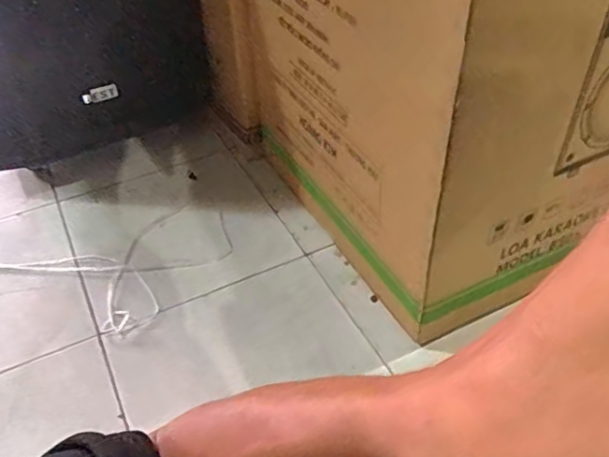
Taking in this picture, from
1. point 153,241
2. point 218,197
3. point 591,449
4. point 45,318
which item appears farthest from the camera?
point 218,197

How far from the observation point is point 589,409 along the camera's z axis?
132mm

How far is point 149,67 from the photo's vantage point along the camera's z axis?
119.5 cm

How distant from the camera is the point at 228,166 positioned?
133.7cm

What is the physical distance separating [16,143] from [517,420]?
138.1 centimetres

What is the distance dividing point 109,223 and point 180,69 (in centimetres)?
35.4

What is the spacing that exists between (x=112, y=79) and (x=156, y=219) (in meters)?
0.299

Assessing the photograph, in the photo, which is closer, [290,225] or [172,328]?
[172,328]

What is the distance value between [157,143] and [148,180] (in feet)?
0.278

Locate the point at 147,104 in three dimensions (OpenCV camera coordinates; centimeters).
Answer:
(-34.0, -26.8, 125.7)

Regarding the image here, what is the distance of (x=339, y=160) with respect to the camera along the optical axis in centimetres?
96.4

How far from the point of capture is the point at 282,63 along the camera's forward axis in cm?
103.9

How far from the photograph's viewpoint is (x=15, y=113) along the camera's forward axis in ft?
4.065

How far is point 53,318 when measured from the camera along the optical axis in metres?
0.996

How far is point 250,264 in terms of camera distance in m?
1.107

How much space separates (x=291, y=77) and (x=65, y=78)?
18.95 inches

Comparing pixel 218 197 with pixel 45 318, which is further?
pixel 218 197

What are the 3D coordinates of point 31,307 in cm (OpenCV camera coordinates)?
(-48.5, 14.0, 102.7)

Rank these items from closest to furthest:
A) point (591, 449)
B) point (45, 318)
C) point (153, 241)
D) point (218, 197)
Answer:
point (591, 449), point (45, 318), point (153, 241), point (218, 197)

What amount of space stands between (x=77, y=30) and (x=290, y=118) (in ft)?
1.385

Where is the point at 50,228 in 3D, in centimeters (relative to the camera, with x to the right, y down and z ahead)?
(-51.0, -0.1, 115.8)

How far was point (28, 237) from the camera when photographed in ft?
3.749

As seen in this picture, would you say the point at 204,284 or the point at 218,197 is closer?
the point at 204,284
